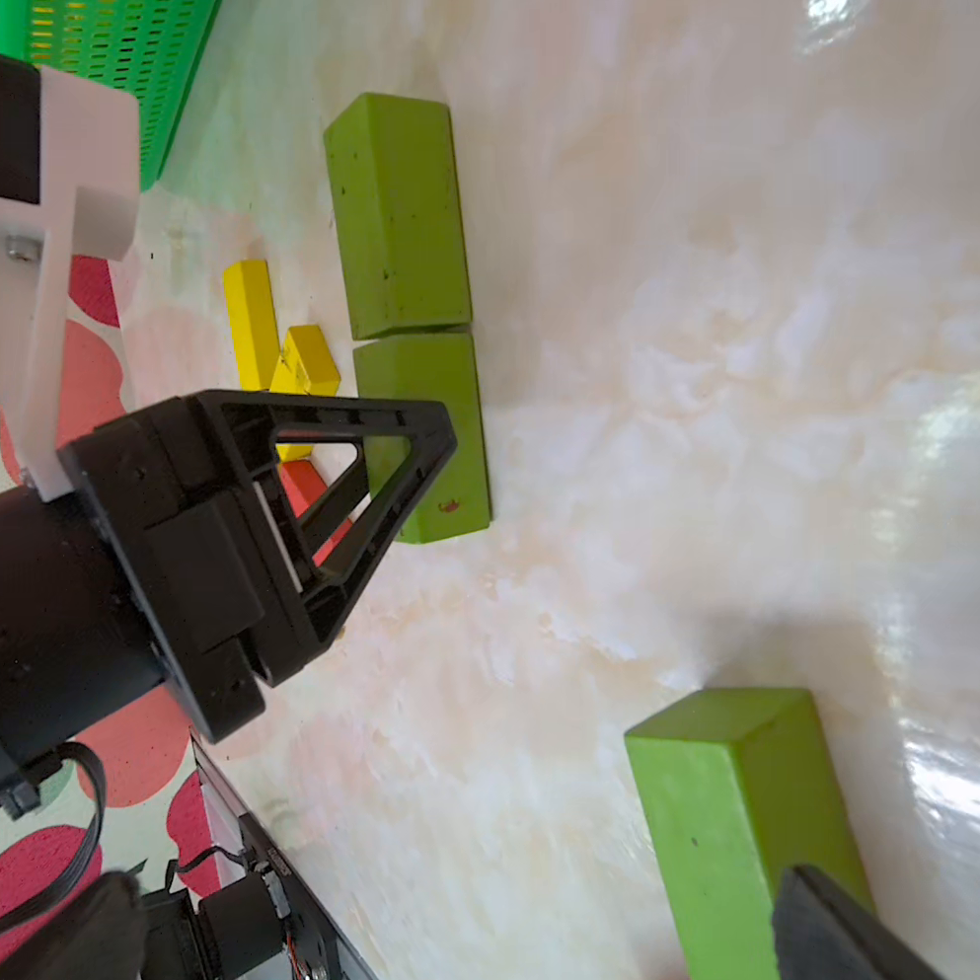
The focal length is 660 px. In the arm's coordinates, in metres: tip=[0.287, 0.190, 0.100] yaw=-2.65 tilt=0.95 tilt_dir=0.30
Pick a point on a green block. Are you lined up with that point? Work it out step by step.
Green block: at (731, 764)
Where the gripper would land if lowered straight down: (730, 739)
Gap right in the picture ≈ 0.003 m
Gap up in the picture ≈ -0.003 m
Picture right, in the arm's axes = (cos(yaw), sin(yaw)) = (cos(-2.65), sin(-2.65)) = (-0.882, -0.472)
Picture up, in the arm's axes = (-sin(yaw), cos(yaw)) = (0.472, -0.882)
Move = gap right × picture right + gap up × picture up = 0.003 × (-0.882, -0.472) + (-0.003) × (0.472, -0.882) = (-0.004, 0.001) m
Goal = tip + move = (0.287, 0.190) + (-0.004, 0.001) = (0.283, 0.191) m
Distance to move = √((-0.004)² + 0.001²) = 0.004 m
Lined up (within 0.02 m)? 0.004 < 0.02, so yes
